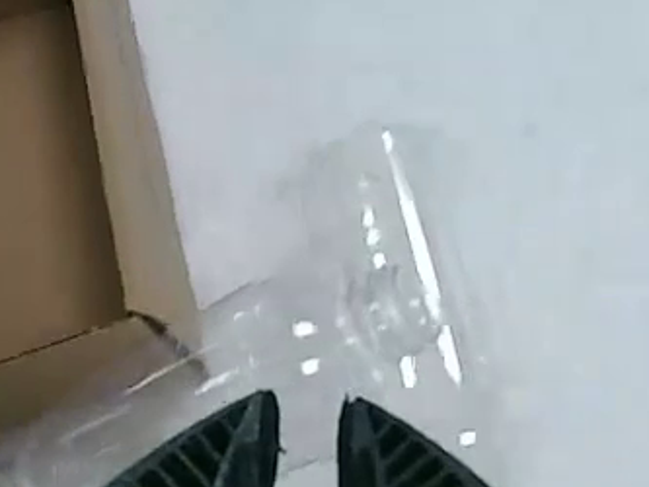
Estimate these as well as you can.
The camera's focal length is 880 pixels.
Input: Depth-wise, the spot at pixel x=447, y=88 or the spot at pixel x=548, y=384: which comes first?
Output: The spot at pixel x=548, y=384
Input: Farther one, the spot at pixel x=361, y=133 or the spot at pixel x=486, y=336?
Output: The spot at pixel x=361, y=133
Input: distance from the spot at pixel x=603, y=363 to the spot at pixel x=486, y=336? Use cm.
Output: 3.4 centimetres
